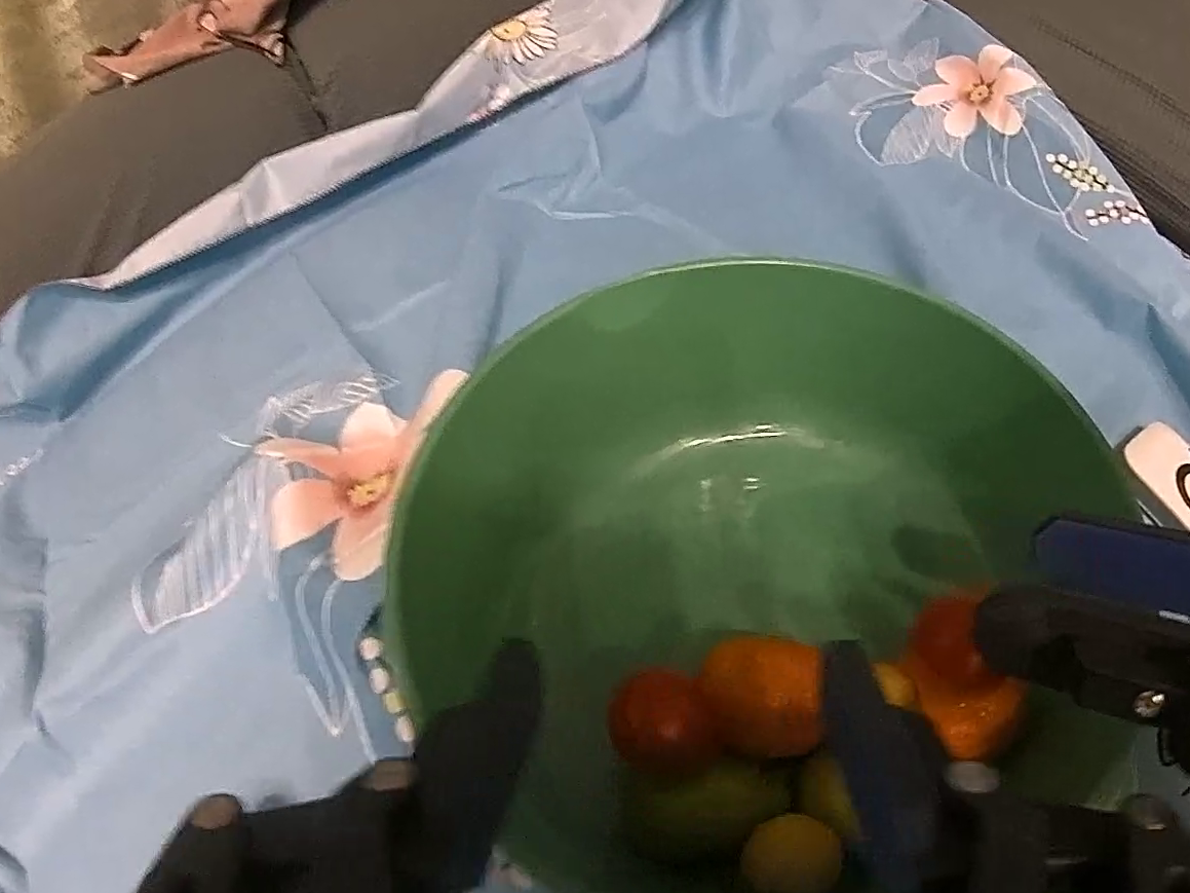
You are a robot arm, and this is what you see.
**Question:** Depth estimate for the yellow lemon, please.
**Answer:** 5.4 in

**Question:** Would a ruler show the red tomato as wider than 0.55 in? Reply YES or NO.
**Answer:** YES

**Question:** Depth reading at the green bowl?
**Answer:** 8.3 in

